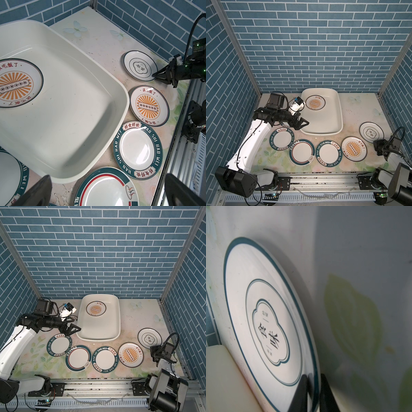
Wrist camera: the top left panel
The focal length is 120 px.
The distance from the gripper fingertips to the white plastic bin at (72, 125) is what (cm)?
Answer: 30
